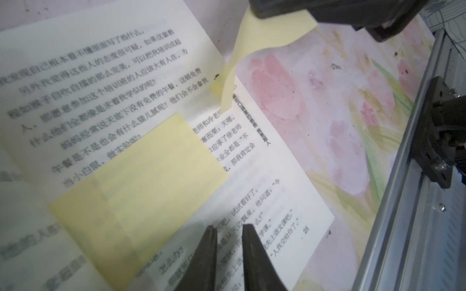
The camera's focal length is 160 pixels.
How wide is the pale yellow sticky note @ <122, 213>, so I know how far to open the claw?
0.053 m.
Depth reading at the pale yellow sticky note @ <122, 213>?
0.089 m.
